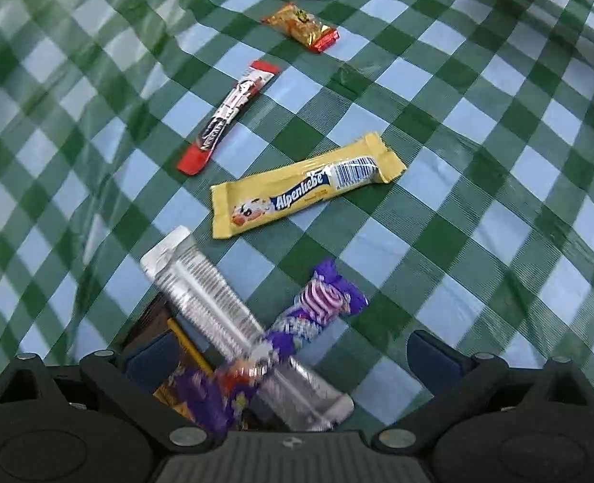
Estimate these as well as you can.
Quick one: depth of the point at column 362, row 172?
[A] 0.20m
[B] 0.10m
Answer: A
Which is farther out, the point at column 297, row 146 or the point at column 431, row 299?
[A] the point at column 431, row 299
[B] the point at column 297, row 146
Answer: B
As seen in the photo, which lies farther from the camera: the point at column 207, row 224 or the point at column 397, row 462?
[A] the point at column 207, row 224
[B] the point at column 397, row 462
Answer: A
